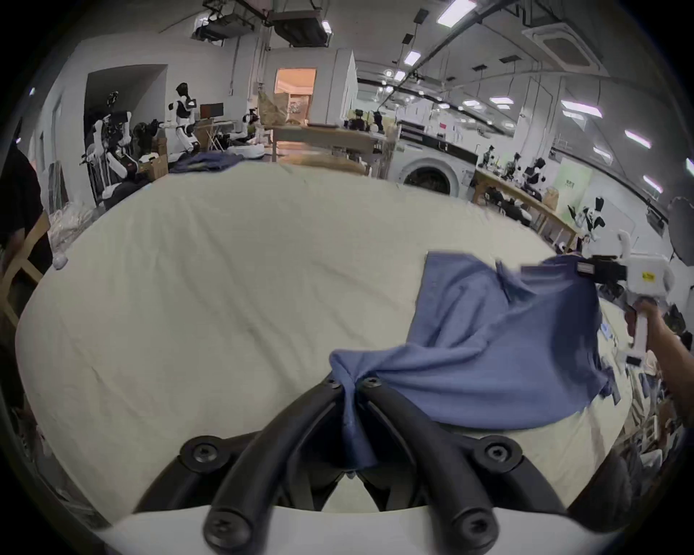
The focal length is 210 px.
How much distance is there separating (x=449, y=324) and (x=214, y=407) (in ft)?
0.920

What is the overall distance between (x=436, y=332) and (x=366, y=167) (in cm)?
156.6

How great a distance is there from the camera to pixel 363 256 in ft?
1.135

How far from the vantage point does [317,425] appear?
0.070m

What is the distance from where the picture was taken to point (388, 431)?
6.7 cm

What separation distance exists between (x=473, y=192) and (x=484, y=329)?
1.435 meters

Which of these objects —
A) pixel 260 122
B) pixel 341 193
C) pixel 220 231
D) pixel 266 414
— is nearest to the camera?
pixel 266 414

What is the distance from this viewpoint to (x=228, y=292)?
235mm

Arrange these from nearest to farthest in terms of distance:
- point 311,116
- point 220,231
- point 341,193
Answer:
point 220,231 → point 341,193 → point 311,116

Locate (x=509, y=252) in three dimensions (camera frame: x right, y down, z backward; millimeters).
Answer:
(516, -81, -522)

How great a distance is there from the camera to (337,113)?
446.7cm

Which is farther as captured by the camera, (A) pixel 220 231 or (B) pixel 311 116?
(B) pixel 311 116

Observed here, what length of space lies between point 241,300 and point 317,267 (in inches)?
4.72

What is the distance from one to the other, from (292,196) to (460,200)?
0.807 metres

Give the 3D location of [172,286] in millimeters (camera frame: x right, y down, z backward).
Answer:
(-241, 11, -218)

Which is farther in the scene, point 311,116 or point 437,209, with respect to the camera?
point 311,116

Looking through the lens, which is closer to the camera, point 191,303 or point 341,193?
point 191,303

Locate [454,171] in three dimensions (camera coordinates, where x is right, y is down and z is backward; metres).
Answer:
(0.709, -0.705, -1.128)

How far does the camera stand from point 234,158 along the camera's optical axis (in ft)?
2.388

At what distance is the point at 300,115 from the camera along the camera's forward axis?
4.189 ft

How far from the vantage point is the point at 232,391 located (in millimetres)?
153

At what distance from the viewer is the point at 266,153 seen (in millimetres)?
3097
